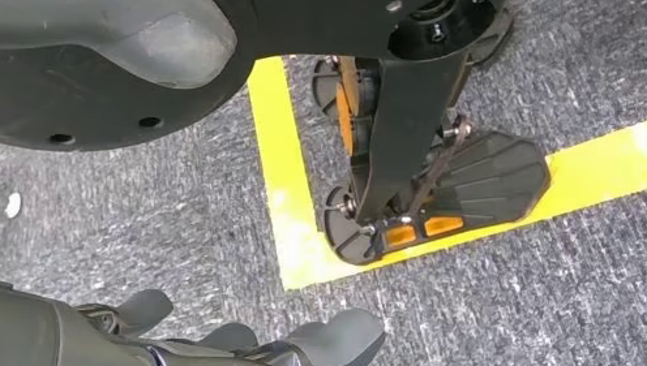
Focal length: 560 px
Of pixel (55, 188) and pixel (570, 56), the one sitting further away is pixel (55, 188).
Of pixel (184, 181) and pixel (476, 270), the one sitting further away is pixel (184, 181).
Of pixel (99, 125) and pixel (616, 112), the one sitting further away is pixel (616, 112).
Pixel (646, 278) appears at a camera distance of 0.553 metres.
